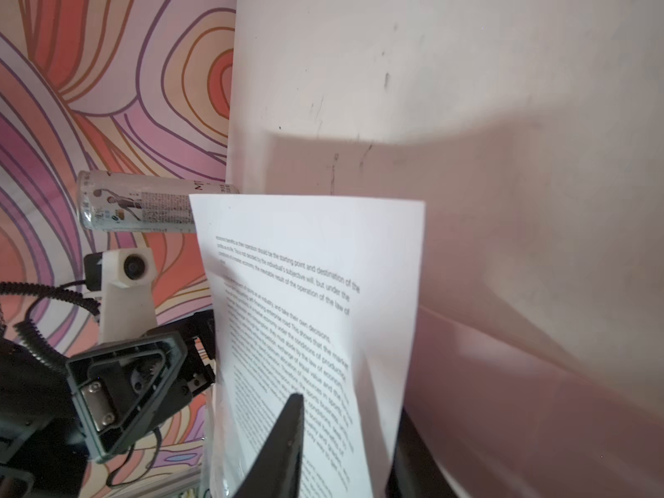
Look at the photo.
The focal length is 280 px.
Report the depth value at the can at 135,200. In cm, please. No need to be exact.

28 centimetres

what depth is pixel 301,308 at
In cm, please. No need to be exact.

12 centimetres

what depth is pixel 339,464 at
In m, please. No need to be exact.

0.11 metres

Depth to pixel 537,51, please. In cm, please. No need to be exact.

6 centimetres

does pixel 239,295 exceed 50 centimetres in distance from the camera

no

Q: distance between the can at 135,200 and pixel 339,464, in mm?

291 millimetres

